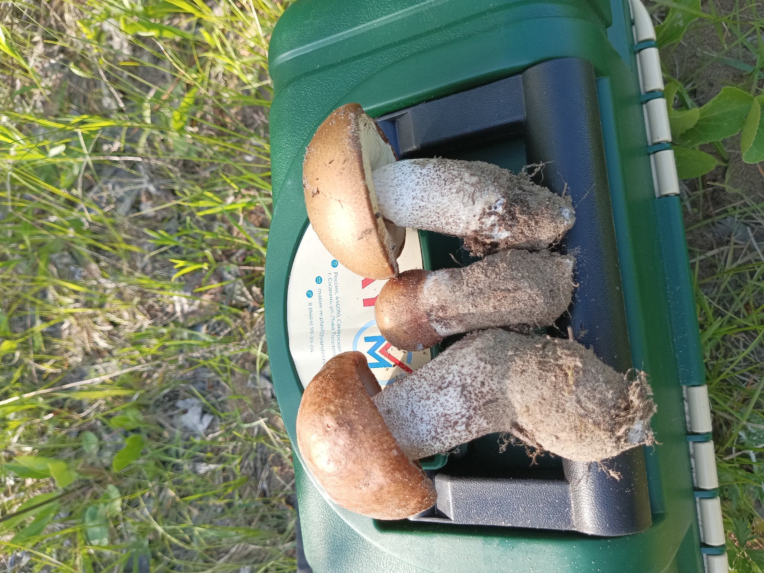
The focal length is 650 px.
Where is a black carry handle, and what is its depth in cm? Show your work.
Pixel: (598, 295)
Edge pixels: (522, 73), (571, 528)
Apparent span = sqrt((571 - 522)**2 + (528 - 73)**2) = 458 px
Actual span ~ 16.7 cm
Depth = focal length * actual span / apparent span = 650 * 16.7 / 458 = 23.7 cm
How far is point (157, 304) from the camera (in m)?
0.424
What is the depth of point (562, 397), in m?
0.214
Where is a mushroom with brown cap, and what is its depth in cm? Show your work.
Pixel: (462, 414)
Edge pixels: (297, 441), (645, 383)
Apparent span = sqrt((645 - 297)**2 + (441 - 383)**2) = 353 px
Actual span ~ 12.0 cm
Depth = focal length * actual span / apparent span = 650 * 12.0 / 353 = 22.1 cm
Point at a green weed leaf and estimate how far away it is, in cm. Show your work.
Pixel: (718, 118)
Edge pixels: (683, 145), (749, 94)
Apparent span = sqrt((749 - 683)**2 + (145 - 94)**2) = 83 px
Actual span ~ 3.9 cm
Depth = focal length * actual span / apparent span = 650 * 3.9 / 83 = 30.5 cm
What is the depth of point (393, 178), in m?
0.239
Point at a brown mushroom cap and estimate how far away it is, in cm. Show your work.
Pixel: (350, 193)
Edge pixels: (336, 109), (367, 276)
Apparent span = sqrt((367 - 336)**2 + (276 - 109)**2) = 170 px
Actual span ~ 5.8 cm
Depth = focal length * actual span / apparent span = 650 * 5.8 / 170 = 22.2 cm
